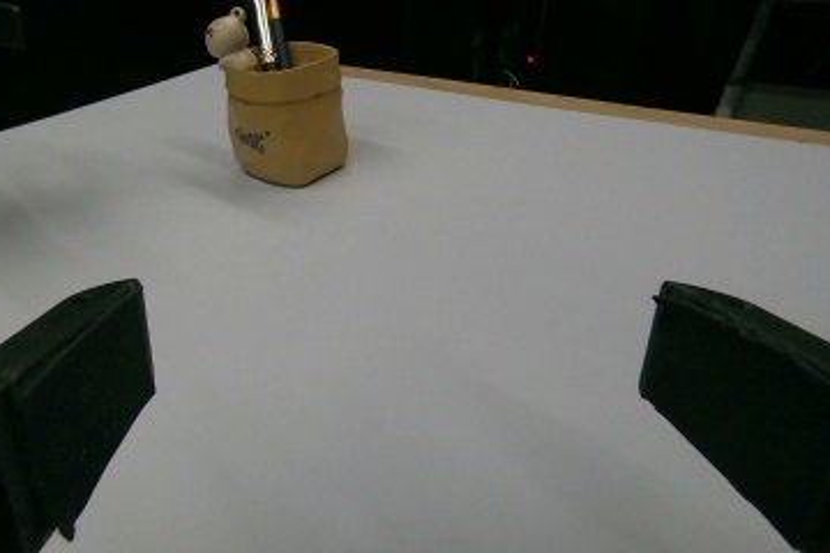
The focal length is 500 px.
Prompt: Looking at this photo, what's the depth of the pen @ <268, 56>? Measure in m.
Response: 0.327 metres

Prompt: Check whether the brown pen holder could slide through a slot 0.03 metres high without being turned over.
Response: No

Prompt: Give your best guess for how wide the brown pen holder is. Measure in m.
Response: 0.075 metres

